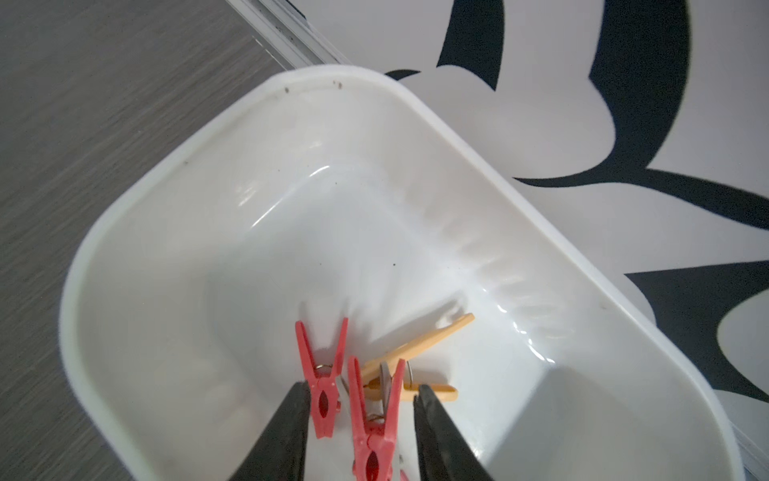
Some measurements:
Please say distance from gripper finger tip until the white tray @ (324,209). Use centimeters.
roughly 10.3 centimeters

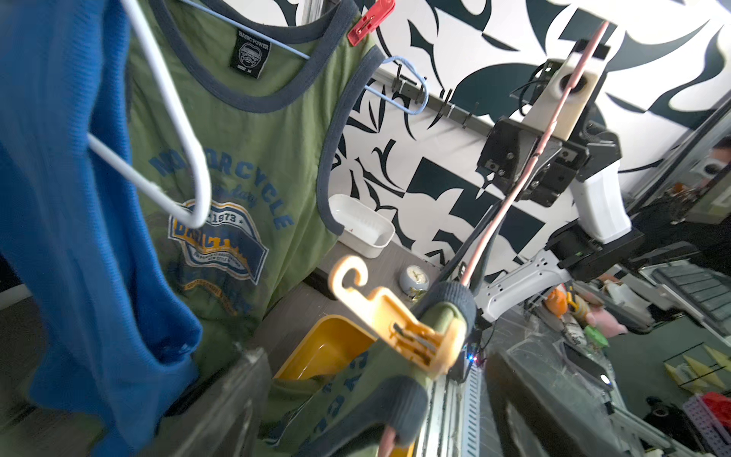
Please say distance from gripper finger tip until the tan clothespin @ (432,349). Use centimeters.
roughly 3.2 centimeters

